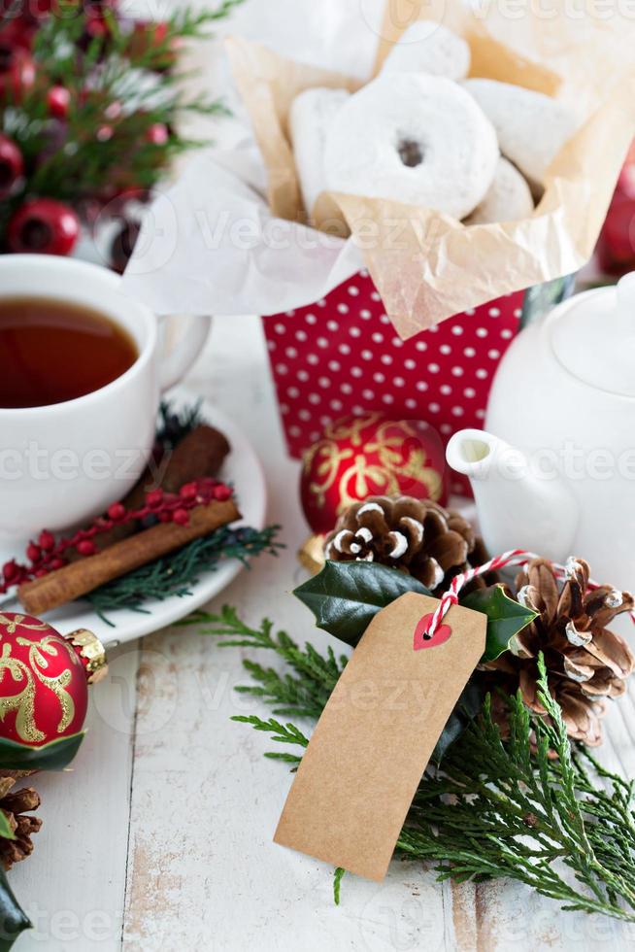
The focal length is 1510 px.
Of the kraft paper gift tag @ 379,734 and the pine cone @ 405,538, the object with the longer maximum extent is the kraft paper gift tag.
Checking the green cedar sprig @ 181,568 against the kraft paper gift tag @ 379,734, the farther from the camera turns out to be the green cedar sprig.
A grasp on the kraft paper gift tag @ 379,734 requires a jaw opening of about thirty-six millimetres.
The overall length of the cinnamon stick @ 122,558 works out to eighty-six millimetres.
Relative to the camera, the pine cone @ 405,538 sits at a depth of five hundred eighteen millimetres.
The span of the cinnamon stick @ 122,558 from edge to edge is eleven millimetres.
